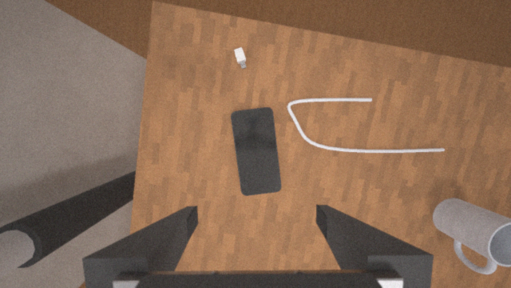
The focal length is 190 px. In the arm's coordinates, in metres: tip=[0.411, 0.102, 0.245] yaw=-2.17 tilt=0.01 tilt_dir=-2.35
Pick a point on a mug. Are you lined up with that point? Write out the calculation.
Mug: at (476, 232)
Going straight down, the gripper lands at: (254, 161)
Offset right in the picture ≈ 0.352 m
Offset up in the picture ≈ -0.106 m
Picture right, in the arm's axes = (cos(yaw), sin(yaw)) = (cos(-2.17), sin(-2.17)) = (-0.564, -0.826)
Picture up, in the arm's axes = (-sin(yaw), cos(yaw)) = (0.826, -0.564)
Move = offset right × picture right + offset up × picture up = 0.352 × (-0.564, -0.826) + (-0.106) × (0.826, -0.564) = (-0.286, -0.231) m
Goal = tip + move = (0.411, 0.102) + (-0.286, -0.231) = (0.125, -0.129) m
Length of the move = √((-0.286)² + (-0.231)²) = 0.368 m
Lined up (within 0.02 m)? 0.368 ≥ 0.02, so no
